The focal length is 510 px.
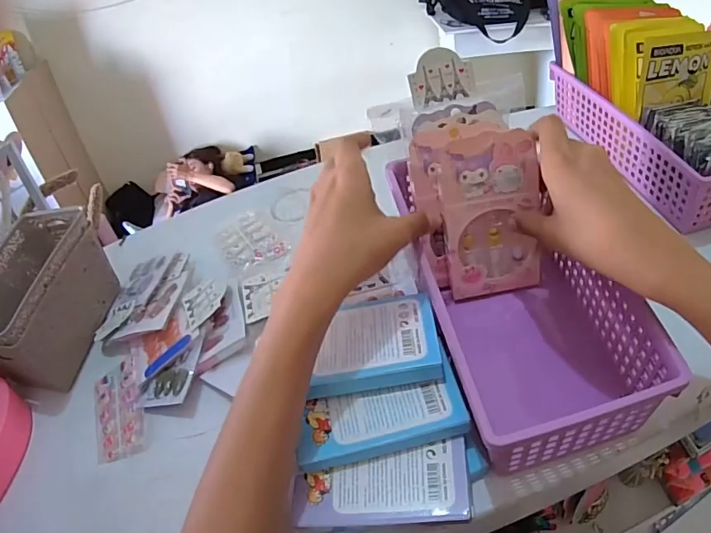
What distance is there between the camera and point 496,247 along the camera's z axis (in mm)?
345

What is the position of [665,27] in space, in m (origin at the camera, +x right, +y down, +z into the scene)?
(0.255, -0.223, 0.351)

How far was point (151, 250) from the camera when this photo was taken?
48.3 cm

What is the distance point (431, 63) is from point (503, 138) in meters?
0.084

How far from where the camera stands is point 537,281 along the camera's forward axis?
0.357 m

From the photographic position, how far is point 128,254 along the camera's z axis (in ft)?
1.613

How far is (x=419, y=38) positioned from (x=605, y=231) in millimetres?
2204

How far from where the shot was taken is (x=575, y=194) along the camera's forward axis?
0.819ft

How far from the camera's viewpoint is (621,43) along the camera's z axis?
14.36 inches

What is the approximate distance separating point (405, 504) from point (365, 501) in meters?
0.022

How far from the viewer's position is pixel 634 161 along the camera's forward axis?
0.411m

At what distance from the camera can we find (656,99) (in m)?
0.380

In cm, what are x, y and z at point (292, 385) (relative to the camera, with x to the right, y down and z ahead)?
(-3.1, 5.7, 24.1)

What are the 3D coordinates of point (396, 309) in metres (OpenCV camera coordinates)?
(0.026, 0.027, 0.317)

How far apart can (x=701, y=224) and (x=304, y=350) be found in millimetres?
354

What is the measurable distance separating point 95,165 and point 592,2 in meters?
2.401

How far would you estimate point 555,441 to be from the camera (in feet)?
0.806

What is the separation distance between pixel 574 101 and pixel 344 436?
0.409 meters
